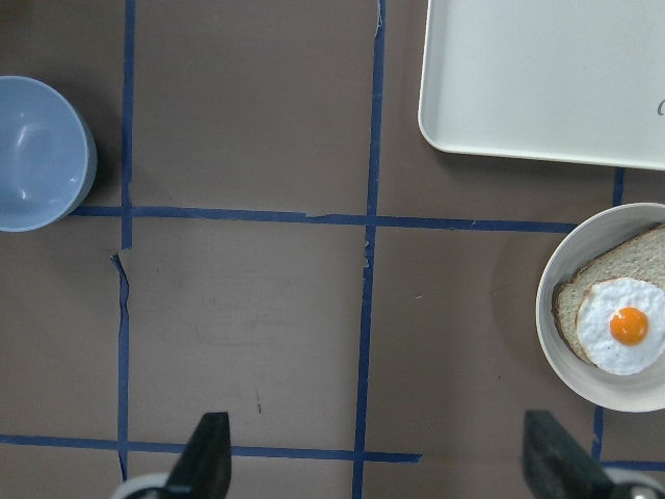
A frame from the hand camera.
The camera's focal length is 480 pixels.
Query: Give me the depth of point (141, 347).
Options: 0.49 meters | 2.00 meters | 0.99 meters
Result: 0.49 meters
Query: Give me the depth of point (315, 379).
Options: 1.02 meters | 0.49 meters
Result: 0.49 meters
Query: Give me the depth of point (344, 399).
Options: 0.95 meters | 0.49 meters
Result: 0.49 meters
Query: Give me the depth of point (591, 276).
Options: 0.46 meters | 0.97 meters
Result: 0.46 meters
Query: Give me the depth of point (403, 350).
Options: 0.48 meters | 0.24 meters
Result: 0.48 meters
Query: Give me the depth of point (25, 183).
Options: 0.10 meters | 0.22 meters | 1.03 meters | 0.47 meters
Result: 0.47 meters
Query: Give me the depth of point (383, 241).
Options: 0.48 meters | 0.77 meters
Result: 0.48 meters
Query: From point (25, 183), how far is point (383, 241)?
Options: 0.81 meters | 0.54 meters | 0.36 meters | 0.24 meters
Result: 0.36 meters
